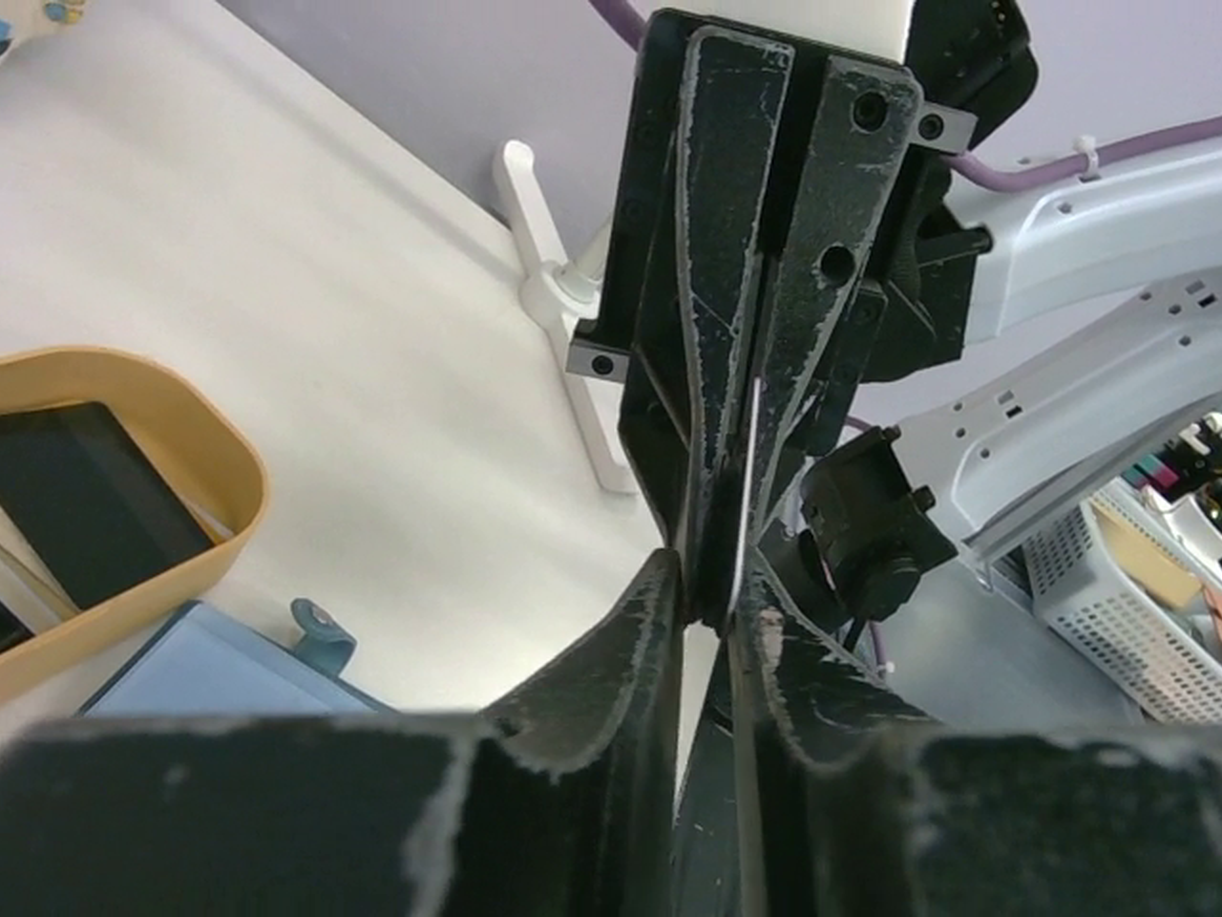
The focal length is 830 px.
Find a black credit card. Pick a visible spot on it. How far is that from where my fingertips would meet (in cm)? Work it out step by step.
Where the fingertips would meet: pixel (705, 564), depth ≈ 14.9 cm
Black credit card: pixel (109, 526), depth ≈ 29.8 cm
Ahead = object depth - fingertip depth = 29.8 - 14.9 = 14.9 cm
Right of the fingertips ≈ -21.9 cm
Down from the fingertips ≈ 0.5 cm
Distance = sqrt(ahead^2 + right^2 + down^2) = sqrt(14.9^2 + (-21.9)^2 + 0.5^2) = 26.5 cm
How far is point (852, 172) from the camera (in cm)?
18.0
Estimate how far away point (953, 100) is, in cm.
26.4
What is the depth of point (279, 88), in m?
0.58
